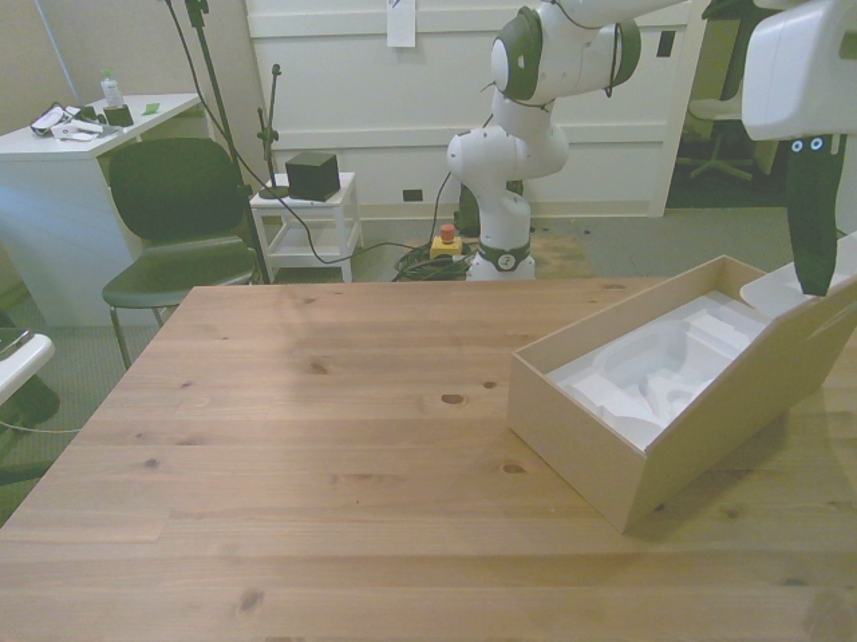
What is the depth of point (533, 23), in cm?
69.6
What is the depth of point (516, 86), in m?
0.741
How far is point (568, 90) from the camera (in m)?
0.760
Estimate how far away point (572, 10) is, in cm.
64.9
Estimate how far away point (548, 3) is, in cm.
69.6
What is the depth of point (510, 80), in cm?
73.8
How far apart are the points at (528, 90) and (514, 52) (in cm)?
5.5
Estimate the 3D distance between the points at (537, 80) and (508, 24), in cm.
8.5
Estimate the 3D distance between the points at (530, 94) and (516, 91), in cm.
2.3
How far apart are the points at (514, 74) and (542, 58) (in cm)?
4.2
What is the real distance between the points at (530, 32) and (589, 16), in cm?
8.7
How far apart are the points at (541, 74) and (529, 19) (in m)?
0.070
